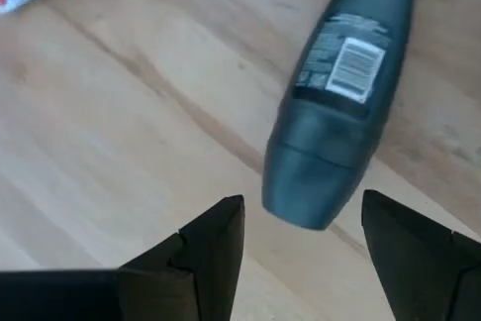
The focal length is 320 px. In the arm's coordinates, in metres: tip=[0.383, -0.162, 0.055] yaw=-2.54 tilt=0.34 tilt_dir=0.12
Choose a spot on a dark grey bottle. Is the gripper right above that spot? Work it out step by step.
Dark grey bottle: at (340, 92)
Spot straight below the gripper: (308, 190)
Offset right in the picture: about 0.010 m
Offset up in the picture: about 0.036 m
Picture right, in the arm's axes = (cos(yaw), sin(yaw)) = (cos(-2.54), sin(-2.54)) = (-0.824, -0.566)
Picture up, in the arm's axes = (-sin(yaw), cos(yaw)) = (0.566, -0.824)
Move = offset right * picture right + offset up * picture up = 0.010 * (-0.824, -0.566) + 0.036 * (0.566, -0.824) = (0.012, -0.035) m
New position = tip + move = (0.383, -0.162) + (0.012, -0.035) = (0.395, -0.197) m
Distance to move = sqrt(0.012^2 + (-0.035)^2) = 0.037 m
Lined up (within 0.02 m)? 0.037 >= 0.02, so no
